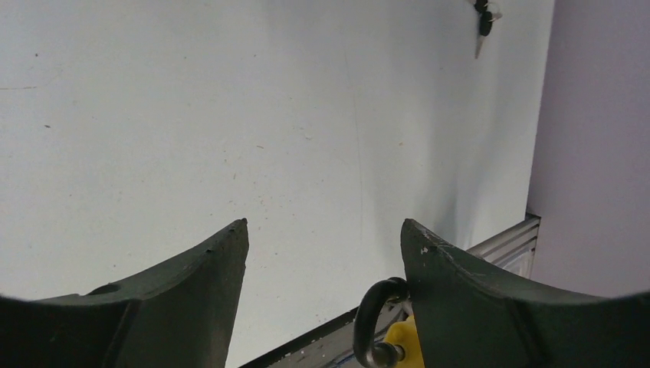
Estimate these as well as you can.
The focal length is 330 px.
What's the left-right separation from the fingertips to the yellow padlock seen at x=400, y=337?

right: 3.5 centimeters

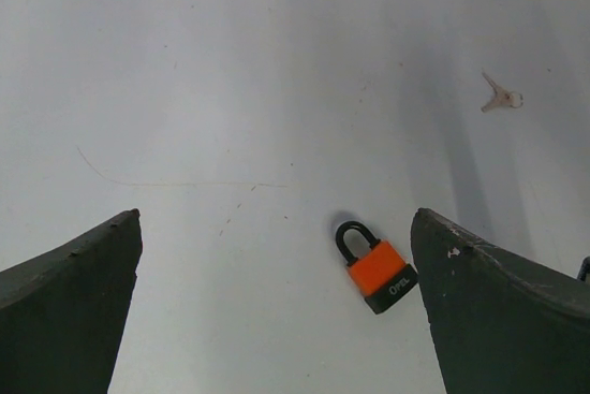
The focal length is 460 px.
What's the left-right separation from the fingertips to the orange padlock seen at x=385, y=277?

right: 8.3 centimeters

